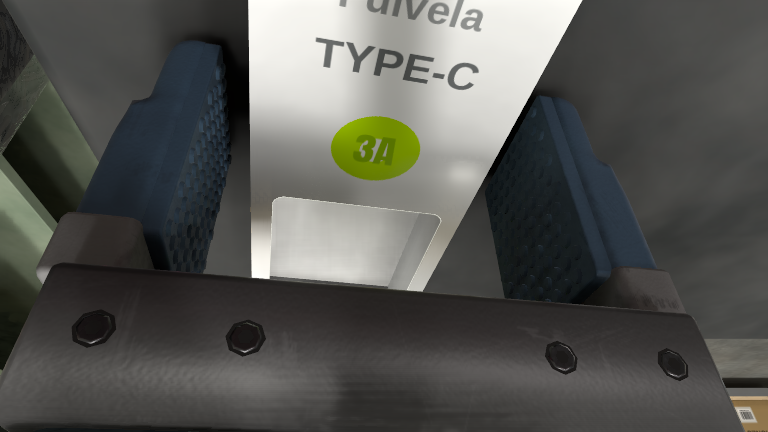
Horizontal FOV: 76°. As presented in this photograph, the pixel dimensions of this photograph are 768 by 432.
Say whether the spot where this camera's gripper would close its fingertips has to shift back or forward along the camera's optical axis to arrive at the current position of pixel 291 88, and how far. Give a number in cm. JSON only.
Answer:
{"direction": "back", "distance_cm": 3.9}

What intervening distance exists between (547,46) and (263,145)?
0.058m

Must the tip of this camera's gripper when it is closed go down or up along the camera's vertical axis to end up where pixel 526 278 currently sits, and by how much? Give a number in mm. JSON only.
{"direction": "down", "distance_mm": 38}

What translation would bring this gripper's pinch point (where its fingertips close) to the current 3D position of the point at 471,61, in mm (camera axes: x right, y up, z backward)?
(18, 4, 43)

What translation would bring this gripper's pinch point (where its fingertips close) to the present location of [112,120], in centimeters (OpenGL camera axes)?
(-7.0, 0.3, -0.2)

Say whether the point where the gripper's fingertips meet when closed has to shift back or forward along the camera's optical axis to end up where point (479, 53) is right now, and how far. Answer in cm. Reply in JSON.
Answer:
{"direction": "back", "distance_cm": 4.4}

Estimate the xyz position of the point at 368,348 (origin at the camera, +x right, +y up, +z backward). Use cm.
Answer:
(-0.2, -1.7, -6.4)

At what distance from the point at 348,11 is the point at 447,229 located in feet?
0.210

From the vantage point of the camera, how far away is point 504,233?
0.132 meters

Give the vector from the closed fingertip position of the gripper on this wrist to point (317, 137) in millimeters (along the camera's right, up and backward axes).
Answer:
(-11, -7, 29)

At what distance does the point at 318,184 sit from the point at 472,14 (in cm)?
5.1

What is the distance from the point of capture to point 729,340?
206.0 cm

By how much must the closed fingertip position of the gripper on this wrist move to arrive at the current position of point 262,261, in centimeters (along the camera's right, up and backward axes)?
(-3.2, -3.6, -0.8)

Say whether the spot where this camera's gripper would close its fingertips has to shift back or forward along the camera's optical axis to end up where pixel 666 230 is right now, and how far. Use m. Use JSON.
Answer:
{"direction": "forward", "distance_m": 0.046}

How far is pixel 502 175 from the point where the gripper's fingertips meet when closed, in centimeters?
3.9

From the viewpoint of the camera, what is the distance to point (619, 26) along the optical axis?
0.111 metres

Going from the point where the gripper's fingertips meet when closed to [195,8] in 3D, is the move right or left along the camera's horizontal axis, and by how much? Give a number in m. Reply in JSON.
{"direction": "left", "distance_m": 0.038}

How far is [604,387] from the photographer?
2.65 inches

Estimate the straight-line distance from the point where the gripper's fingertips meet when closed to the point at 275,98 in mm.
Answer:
41

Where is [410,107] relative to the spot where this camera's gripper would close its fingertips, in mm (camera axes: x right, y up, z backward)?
(8, -2, 35)
